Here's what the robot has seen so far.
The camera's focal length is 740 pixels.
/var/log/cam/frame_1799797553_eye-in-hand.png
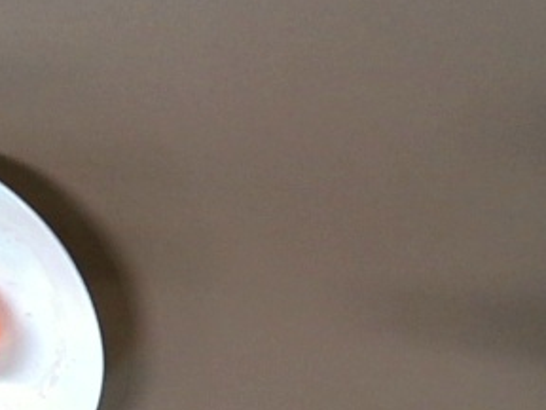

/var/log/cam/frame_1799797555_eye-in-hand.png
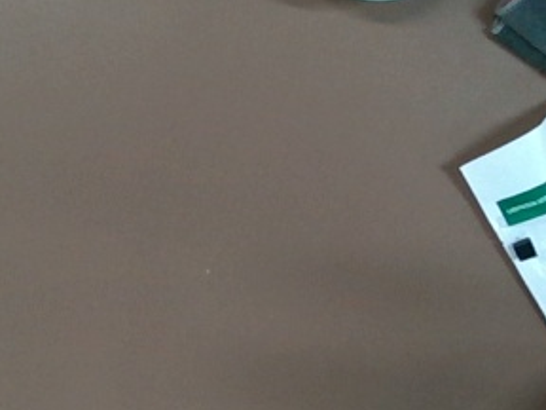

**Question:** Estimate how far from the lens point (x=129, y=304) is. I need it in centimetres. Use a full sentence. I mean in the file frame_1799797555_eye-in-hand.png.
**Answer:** From the look of it, point (x=129, y=304) is 57.3 centimeters from the camera.

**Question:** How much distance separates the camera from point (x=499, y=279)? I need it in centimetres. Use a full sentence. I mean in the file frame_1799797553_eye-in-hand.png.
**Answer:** Point (x=499, y=279) sits 37.0 centimeters from the camera.

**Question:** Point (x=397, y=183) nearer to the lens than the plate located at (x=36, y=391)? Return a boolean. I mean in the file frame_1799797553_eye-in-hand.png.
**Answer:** true

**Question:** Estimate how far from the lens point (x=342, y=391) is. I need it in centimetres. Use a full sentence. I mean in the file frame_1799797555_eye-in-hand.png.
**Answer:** The depth of point (x=342, y=391) is 60.8 centimeters.

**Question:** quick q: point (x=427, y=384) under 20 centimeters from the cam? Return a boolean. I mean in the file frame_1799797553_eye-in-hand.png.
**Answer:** false

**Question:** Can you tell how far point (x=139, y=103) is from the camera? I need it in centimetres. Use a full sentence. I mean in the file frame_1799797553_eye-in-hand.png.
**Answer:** Along the camera's viewing axis, point (x=139, y=103) is 38.9 centimeters out.

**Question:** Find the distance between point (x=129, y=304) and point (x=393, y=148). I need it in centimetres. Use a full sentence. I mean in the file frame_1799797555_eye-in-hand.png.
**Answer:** A straight line from point (x=129, y=304) to point (x=393, y=148) would be 23.8 centimeters long.

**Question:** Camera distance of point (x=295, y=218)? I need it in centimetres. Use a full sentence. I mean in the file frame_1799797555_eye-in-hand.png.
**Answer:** The scene depth at point (x=295, y=218) is 57.7 centimeters.

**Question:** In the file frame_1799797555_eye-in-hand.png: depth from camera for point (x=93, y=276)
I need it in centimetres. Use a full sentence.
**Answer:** The scene depth at point (x=93, y=276) is 56.5 centimeters.

